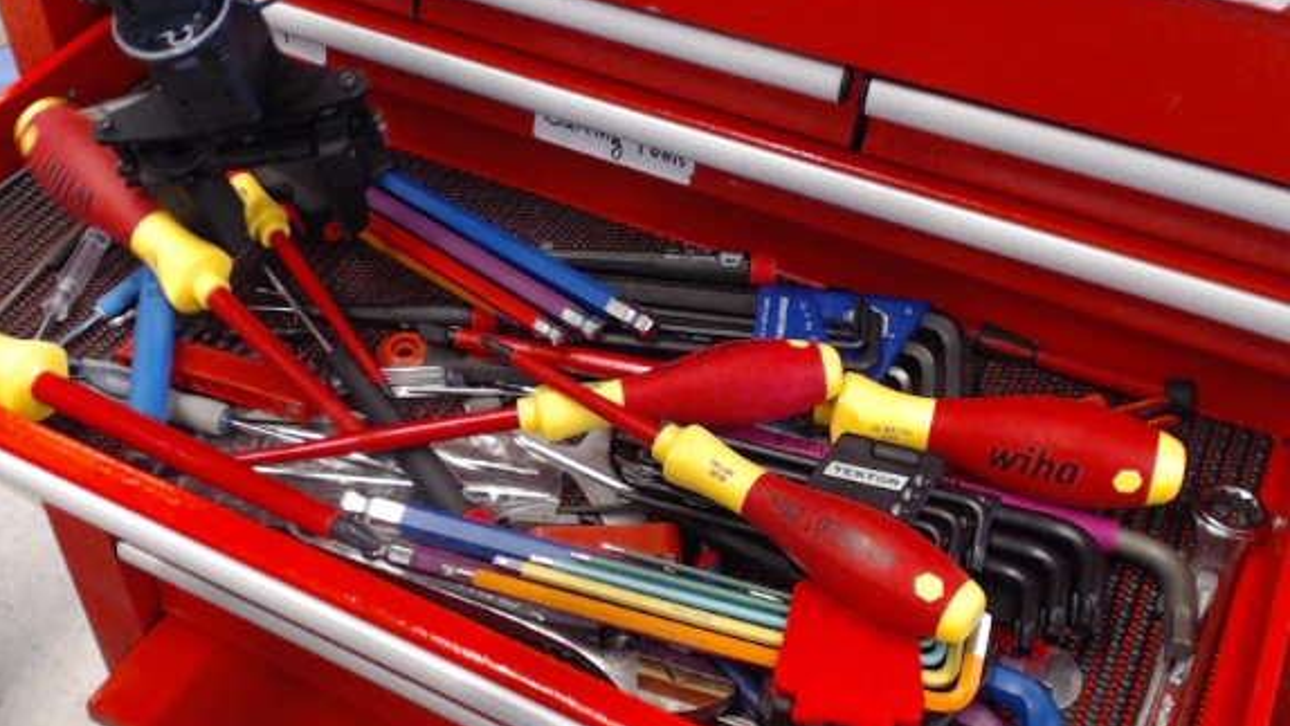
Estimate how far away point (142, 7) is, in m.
0.435
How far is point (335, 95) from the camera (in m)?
0.482
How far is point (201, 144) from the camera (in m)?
0.509
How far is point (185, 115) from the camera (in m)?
0.478
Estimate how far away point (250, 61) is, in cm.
48.0
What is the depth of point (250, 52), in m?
0.481
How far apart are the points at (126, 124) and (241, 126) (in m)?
0.046
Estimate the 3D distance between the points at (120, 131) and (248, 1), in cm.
6.7
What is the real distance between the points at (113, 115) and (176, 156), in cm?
2.6
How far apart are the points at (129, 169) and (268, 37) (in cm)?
7.2
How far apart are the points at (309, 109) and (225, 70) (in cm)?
3.3
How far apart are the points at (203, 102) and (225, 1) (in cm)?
3.9
